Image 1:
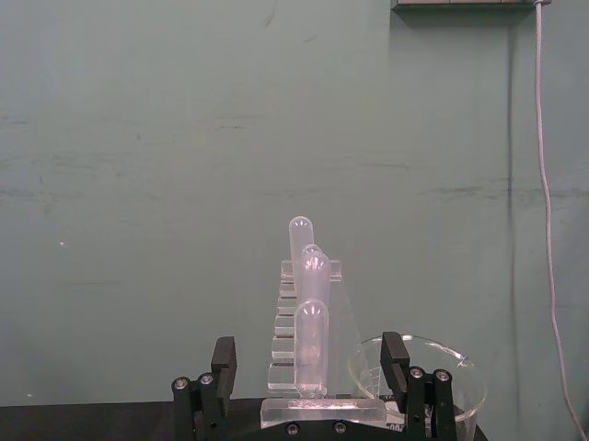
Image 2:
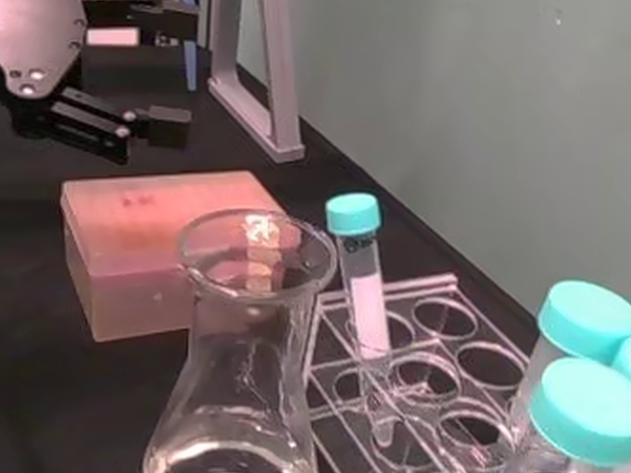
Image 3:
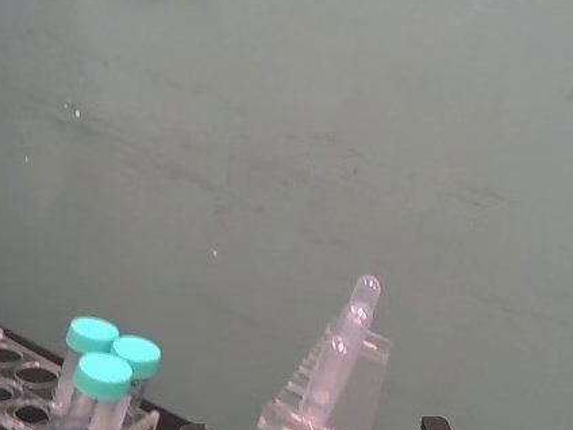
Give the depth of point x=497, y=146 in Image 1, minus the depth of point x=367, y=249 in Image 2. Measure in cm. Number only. 36.4
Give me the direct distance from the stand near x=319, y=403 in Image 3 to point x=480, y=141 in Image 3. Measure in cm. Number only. 61.2
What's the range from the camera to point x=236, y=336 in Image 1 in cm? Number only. 79.1
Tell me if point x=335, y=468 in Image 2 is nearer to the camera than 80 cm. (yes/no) Yes
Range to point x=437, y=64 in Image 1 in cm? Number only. 63.5
